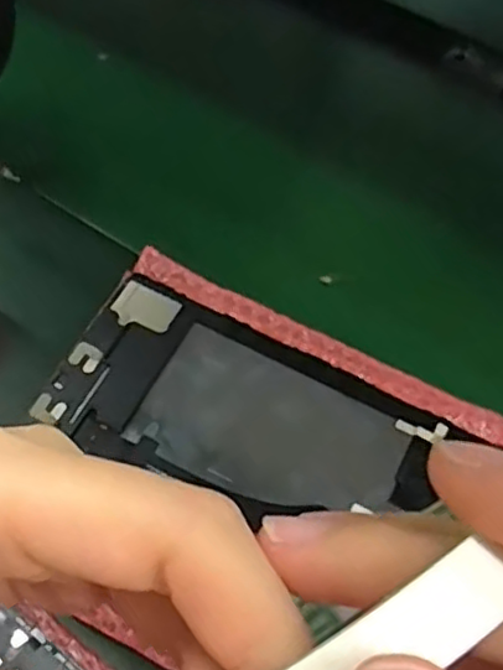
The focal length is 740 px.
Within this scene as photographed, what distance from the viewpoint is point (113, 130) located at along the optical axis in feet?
1.80

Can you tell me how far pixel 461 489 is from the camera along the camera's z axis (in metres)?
0.10

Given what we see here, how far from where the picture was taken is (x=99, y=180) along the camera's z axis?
0.52m

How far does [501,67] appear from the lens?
0.62 meters

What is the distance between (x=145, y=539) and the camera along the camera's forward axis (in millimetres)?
101

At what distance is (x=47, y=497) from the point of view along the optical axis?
0.344ft

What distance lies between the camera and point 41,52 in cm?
54.3

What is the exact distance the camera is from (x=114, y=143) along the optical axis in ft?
1.79
